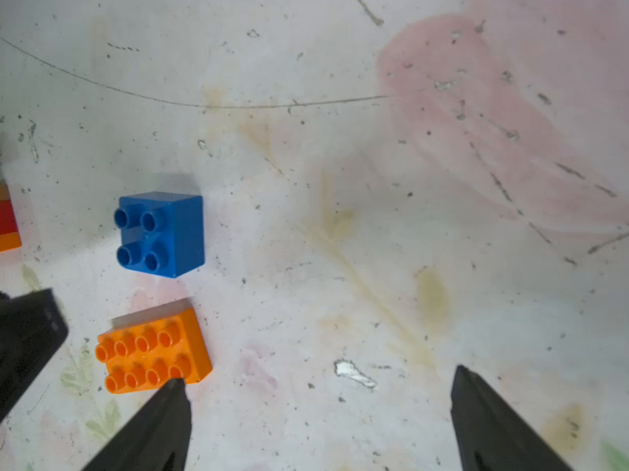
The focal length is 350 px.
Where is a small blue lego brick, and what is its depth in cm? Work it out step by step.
Pixel: (161, 220)
Endpoints: (121, 236), (203, 233)
Size in pixels = sqrt((203 - 121)^2 + (236 - 233)^2) = 82 px
Real size: about 3.5 cm
Depth = focal length * real size / size in pixels = 350 * 3.5 / 82 = 14.9 cm
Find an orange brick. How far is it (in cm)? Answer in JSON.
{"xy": [150, 353], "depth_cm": 17.7}
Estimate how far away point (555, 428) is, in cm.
12.0
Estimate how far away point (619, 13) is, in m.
0.101
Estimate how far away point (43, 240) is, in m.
0.215
